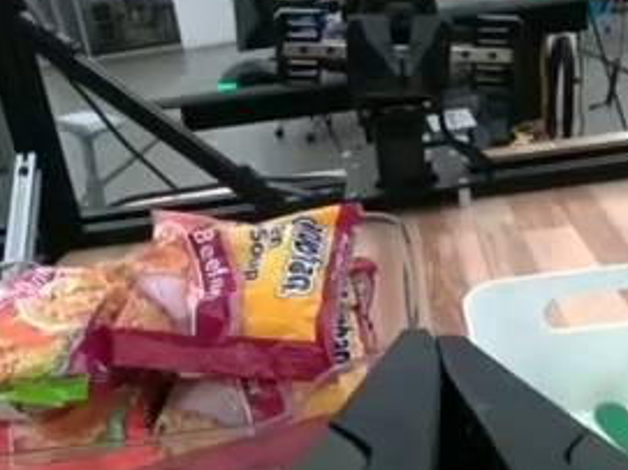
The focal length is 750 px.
Operator: Tell me if pixel 163,56 is beyond 200 cm from the camera. True or false?
Robot: true
Operator: Tell me which of pixel 302,350 and pixel 221,165 sits nearer to the lens.
Robot: pixel 302,350
Operator: Depth to pixel 246,218, please. Use cm. No need to be exact. Just the number.
Robot: 79
Operator: At what distance from the camera does pixel 168,248 appear? Use cm. No need to be exact. Just the number.
Robot: 35
Operator: If I drew a straight line from pixel 246,218 to pixel 163,56, how long would it be? Use cm. No need to be exact. Just the number.
Robot: 430
Operator: Determine whether pixel 172,373 is located at a distance greater than 21 cm from the camera. True or false?
Robot: true
